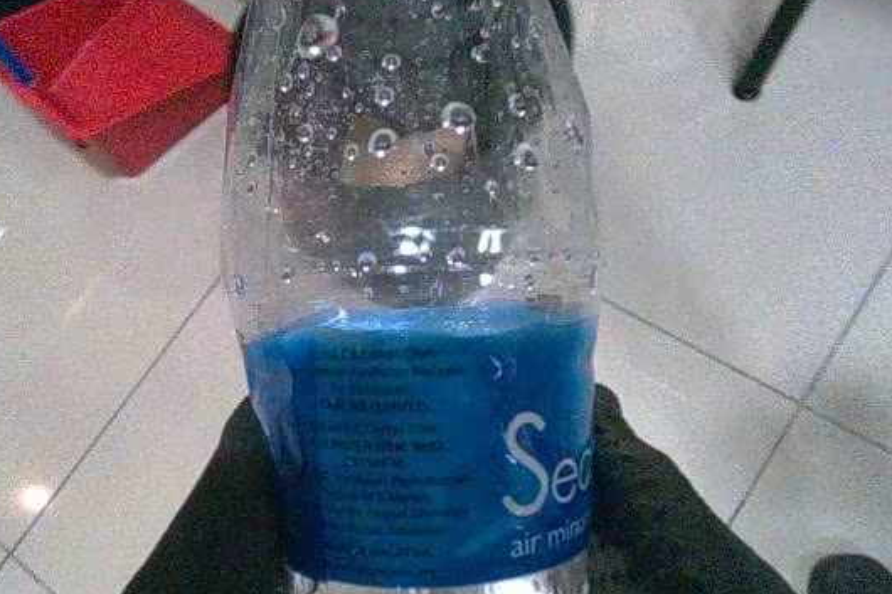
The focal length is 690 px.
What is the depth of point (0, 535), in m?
0.702
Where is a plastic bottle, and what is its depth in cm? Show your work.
Position in the image: (413, 256)
Edges: (249, 381), (593, 381)
Apparent size = 593 - 249 = 344 px
Physical size: about 3.8 cm
Distance = focal length * physical size / apparent size = 690 * 3.8 / 344 = 7.6 cm
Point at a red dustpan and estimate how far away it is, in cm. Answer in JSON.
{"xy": [128, 63], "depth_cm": 81.4}
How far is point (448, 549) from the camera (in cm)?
7.0
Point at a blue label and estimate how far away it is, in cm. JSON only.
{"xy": [428, 431], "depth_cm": 6.7}
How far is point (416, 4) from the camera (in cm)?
7.4
